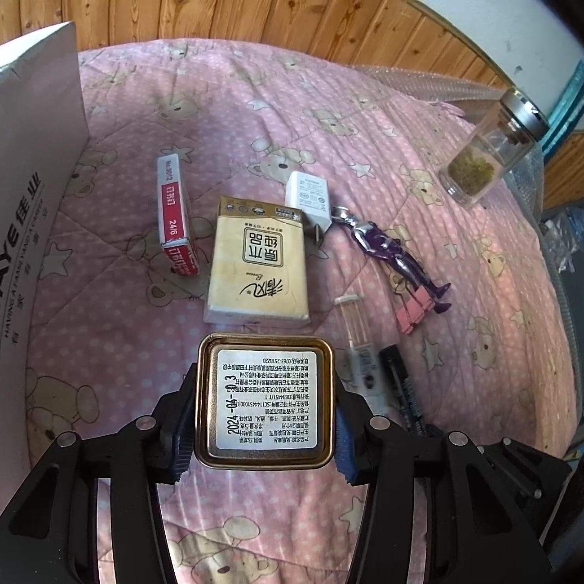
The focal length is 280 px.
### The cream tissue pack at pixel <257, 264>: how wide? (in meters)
Best guess: 0.052 m.

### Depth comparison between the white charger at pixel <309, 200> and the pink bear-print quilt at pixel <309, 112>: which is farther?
I'd go with the pink bear-print quilt.

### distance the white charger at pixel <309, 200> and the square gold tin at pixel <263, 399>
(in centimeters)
The distance is about 14.4 cm.

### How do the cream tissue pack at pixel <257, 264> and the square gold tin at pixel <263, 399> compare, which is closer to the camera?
The square gold tin is nearer.

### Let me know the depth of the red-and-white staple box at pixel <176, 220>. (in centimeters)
13.1 cm.

